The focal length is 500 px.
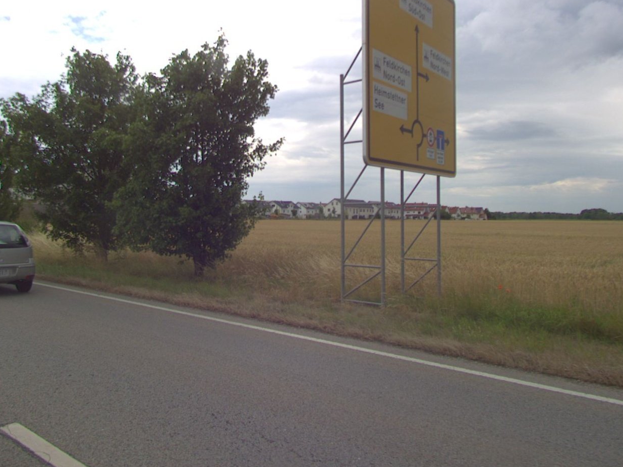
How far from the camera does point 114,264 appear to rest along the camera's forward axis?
47.8 ft

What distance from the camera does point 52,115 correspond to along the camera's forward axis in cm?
1319

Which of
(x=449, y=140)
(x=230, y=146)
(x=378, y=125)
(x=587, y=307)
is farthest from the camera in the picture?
(x=230, y=146)

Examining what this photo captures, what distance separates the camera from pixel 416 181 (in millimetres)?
10076

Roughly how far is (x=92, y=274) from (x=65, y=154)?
221 inches

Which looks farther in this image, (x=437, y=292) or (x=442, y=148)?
(x=437, y=292)

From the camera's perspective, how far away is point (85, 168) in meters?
15.6

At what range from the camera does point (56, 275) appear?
27.1 ft

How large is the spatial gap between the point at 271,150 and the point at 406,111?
192 inches

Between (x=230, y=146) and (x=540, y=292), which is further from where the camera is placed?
(x=230, y=146)

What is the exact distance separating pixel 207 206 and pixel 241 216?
0.89 metres

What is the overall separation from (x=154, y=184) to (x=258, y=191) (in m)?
2.75

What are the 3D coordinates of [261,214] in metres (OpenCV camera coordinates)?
(-1.25, -0.46, 12.50)

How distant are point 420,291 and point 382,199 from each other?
11.8 ft

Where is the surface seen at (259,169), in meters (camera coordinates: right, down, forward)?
(-1.32, -1.58, 12.59)

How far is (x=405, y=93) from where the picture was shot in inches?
336

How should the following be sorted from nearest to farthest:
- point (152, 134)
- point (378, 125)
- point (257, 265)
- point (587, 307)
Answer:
point (378, 125)
point (587, 307)
point (152, 134)
point (257, 265)

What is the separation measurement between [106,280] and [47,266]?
2718mm

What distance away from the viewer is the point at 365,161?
27.0 ft

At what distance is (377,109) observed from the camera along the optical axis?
25.5 feet

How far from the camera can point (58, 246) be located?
27.9 feet

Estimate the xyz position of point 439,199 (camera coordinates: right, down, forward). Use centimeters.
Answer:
(241, -63, 984)

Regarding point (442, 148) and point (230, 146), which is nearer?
point (442, 148)
